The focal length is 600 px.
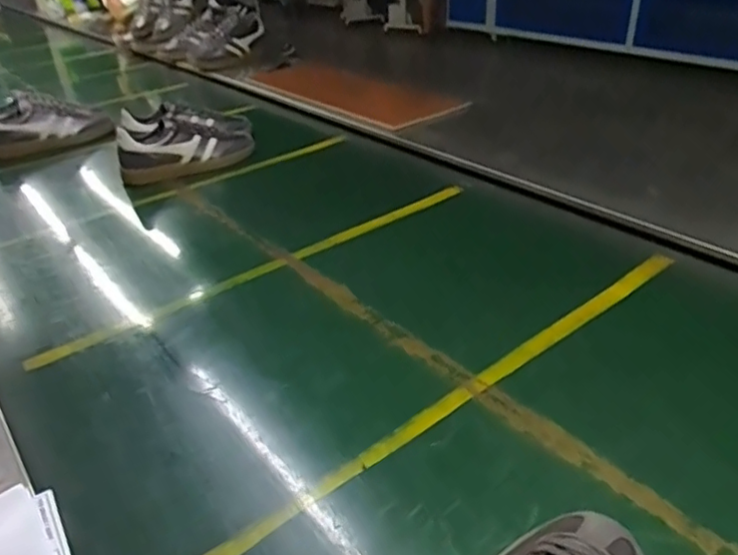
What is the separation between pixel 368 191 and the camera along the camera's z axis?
139.5 cm

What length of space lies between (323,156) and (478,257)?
0.414m

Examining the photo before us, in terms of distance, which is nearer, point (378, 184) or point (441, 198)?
point (441, 198)

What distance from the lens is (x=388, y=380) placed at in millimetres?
634

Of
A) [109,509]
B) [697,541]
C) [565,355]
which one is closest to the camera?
[697,541]

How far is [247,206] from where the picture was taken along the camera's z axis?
1215 mm

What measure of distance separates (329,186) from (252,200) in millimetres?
185

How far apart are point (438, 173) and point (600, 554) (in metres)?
1.163

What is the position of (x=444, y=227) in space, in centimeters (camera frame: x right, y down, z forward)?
(12.4, -8.3, 99.8)

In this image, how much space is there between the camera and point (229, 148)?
3.867 ft

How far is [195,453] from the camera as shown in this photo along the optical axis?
560 millimetres

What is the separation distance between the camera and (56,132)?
134.8 centimetres

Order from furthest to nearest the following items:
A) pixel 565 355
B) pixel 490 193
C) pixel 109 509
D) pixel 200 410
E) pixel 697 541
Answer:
pixel 490 193 > pixel 565 355 > pixel 200 410 > pixel 109 509 > pixel 697 541

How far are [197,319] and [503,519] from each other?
0.421 meters

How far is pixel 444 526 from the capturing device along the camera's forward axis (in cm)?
48.9

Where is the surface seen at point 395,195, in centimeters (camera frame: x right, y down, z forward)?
(6.3, -19.8, 145.2)

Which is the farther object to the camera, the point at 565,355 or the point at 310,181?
the point at 310,181

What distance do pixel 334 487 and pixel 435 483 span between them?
0.086 meters

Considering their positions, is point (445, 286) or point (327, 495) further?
point (445, 286)

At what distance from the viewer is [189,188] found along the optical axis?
1080mm

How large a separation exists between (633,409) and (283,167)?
770mm

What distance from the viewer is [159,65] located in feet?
6.527

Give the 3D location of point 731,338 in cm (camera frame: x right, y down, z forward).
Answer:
(46.2, 7.8, 77.0)
